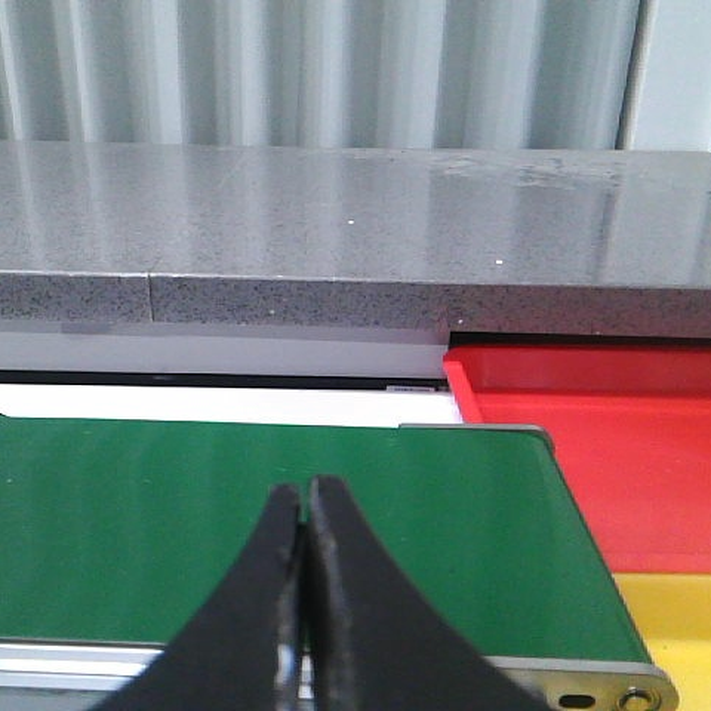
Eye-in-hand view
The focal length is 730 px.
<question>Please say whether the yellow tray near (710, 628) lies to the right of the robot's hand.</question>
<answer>Yes.</answer>
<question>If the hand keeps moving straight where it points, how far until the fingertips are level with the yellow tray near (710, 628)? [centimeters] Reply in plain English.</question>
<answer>Projected onto the approach axis, the distance from the fingertips to the yellow tray near (710, 628) comes to 17.1 cm.</answer>
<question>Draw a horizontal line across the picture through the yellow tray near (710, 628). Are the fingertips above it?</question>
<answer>Yes.</answer>
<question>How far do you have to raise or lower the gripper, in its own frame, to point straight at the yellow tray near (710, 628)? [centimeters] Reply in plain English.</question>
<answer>The up/down offset of the yellow tray near (710, 628) from the tool axis, in the gripper's own frame, is 17.0 cm down.</answer>
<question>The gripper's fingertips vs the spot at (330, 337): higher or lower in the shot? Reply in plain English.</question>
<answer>The gripper's fingertips are lower in the shot.</answer>
